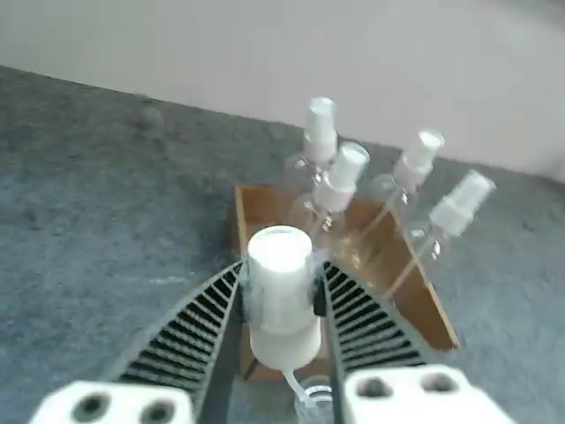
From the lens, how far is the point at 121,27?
403 mm

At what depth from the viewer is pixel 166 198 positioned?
1.212 ft

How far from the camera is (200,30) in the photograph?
16.21 inches

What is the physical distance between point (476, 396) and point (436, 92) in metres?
0.476

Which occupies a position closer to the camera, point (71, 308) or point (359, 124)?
point (71, 308)

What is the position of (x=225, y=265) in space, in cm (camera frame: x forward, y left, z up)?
(33.4, 4.8, -4.5)

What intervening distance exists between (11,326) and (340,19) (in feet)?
1.289

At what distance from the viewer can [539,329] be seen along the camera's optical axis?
39.2cm

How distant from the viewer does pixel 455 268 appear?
0.422 m

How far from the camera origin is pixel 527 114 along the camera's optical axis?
519 mm

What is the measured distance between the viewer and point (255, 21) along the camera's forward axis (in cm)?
41.0

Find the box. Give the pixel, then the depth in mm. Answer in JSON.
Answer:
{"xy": [433, 319], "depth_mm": 322}

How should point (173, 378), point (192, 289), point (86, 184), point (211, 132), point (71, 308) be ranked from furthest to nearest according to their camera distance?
point (211, 132) → point (86, 184) → point (192, 289) → point (71, 308) → point (173, 378)

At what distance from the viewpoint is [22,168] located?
342 mm

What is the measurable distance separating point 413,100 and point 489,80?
0.091 metres

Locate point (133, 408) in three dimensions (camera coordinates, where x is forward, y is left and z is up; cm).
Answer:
(7.1, 2.6, -3.5)

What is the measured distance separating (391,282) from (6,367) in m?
0.298

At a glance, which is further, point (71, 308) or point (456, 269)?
point (456, 269)
